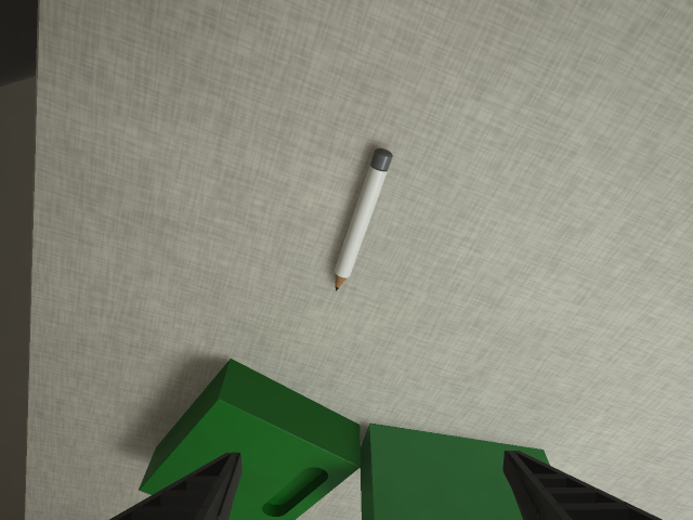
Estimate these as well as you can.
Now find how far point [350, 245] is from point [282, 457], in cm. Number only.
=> 17.0
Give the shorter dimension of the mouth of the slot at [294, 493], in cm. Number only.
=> 2.1
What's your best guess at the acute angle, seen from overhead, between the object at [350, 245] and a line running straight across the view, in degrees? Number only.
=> 73
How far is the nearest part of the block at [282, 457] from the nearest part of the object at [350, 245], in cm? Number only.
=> 9.7
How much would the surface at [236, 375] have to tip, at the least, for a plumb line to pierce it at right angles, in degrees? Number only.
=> 90
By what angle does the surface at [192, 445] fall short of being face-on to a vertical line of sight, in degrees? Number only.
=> 0
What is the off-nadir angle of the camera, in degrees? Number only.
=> 31
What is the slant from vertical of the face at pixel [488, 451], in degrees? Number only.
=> 0
